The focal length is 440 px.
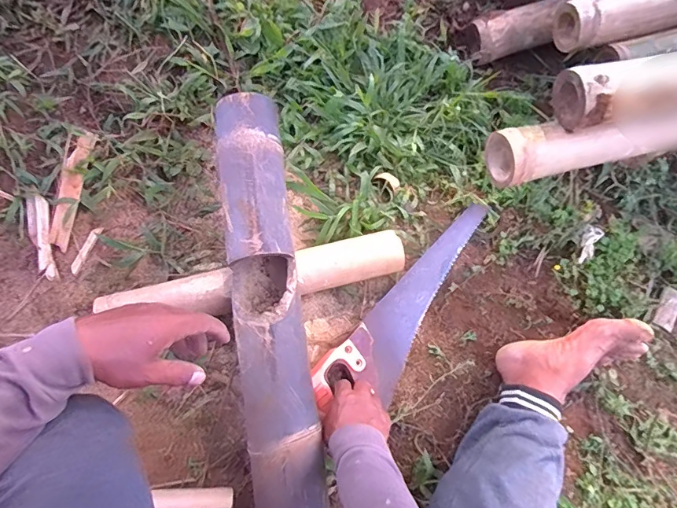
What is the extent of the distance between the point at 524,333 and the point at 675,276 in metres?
0.30

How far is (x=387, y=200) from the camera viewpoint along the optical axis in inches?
31.55

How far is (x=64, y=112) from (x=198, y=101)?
0.24 meters

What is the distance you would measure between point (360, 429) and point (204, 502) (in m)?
0.27

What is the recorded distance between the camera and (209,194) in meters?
0.78

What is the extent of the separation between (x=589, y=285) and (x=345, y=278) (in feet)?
1.43

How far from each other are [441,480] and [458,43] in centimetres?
83.5

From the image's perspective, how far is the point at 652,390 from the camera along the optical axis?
30.40 inches

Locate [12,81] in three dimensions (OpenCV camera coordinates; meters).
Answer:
(-0.575, -0.305, 0.743)

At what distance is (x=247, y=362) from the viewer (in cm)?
57.8

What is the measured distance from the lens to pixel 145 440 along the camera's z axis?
0.66 m

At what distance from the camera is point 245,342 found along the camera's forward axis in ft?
1.92

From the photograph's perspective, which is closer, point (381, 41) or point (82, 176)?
point (82, 176)

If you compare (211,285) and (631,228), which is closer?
(211,285)

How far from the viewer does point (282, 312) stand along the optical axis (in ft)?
1.93

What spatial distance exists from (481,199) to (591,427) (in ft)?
1.39

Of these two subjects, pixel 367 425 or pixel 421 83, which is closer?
pixel 367 425

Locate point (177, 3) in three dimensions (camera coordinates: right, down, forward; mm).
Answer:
(-309, -479, 823)

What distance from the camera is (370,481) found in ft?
1.51

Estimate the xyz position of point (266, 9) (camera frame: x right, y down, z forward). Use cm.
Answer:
(-14.0, -47.5, 84.8)

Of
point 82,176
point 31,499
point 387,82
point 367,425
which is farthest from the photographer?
point 387,82

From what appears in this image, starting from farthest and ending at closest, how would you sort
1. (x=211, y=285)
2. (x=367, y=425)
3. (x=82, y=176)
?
(x=82, y=176)
(x=211, y=285)
(x=367, y=425)

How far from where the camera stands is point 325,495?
0.56 meters
